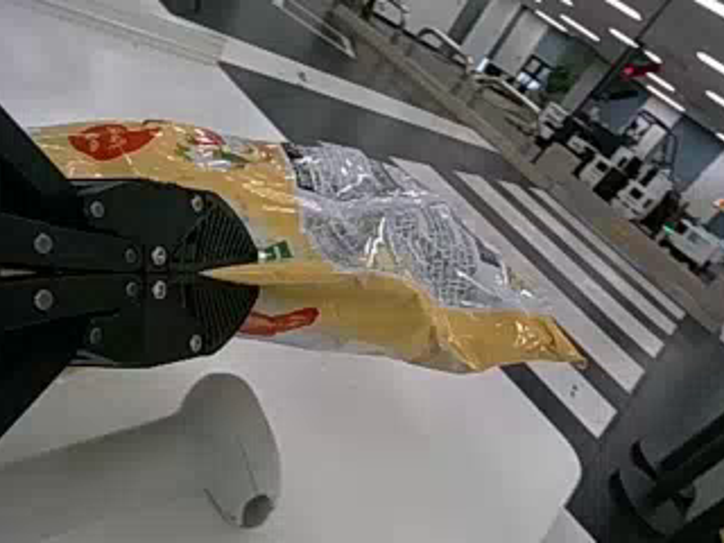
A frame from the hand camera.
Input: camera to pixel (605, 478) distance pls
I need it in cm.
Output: around 190.4 centimetres
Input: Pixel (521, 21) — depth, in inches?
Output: around 507.6 inches
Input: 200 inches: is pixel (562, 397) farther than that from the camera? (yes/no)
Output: no
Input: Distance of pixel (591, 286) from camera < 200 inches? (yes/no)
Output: yes
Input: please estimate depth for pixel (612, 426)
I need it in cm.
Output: around 226.1 centimetres
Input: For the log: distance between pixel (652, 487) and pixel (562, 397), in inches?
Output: around 19.9 inches
